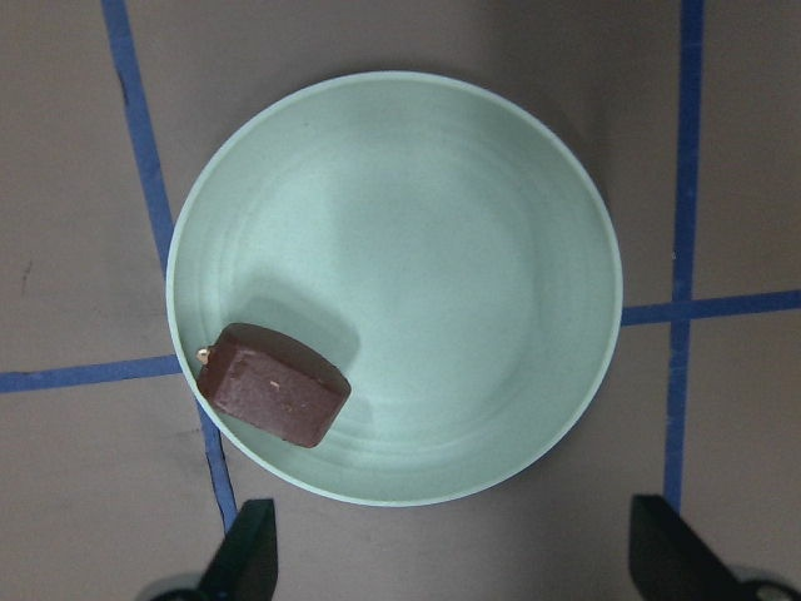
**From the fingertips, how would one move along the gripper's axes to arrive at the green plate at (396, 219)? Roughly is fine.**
2 centimetres left, 8 centimetres up and 11 centimetres forward, relative to the hand.

